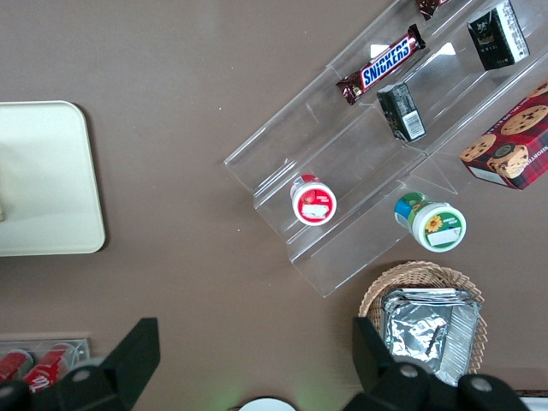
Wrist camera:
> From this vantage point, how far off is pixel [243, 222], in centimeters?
about 60.0 cm
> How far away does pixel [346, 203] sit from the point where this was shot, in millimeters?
about 588 mm
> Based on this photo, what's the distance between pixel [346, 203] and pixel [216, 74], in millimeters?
about 300 mm
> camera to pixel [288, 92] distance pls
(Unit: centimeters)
about 54.4 cm
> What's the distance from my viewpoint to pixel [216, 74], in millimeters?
about 534 mm
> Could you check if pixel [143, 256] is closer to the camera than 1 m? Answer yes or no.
yes
